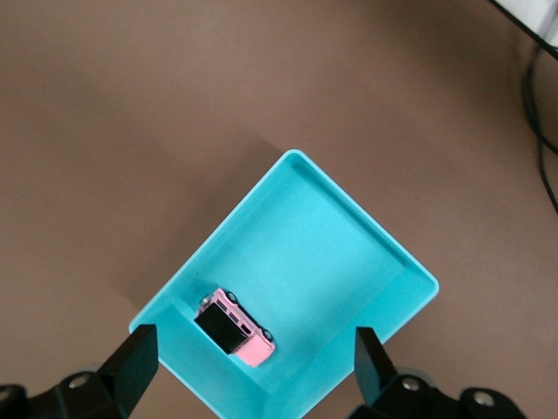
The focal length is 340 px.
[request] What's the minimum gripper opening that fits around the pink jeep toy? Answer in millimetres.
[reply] 60 mm.
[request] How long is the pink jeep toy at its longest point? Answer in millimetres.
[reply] 127 mm.
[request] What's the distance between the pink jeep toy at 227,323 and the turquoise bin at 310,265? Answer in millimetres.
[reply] 143 mm.
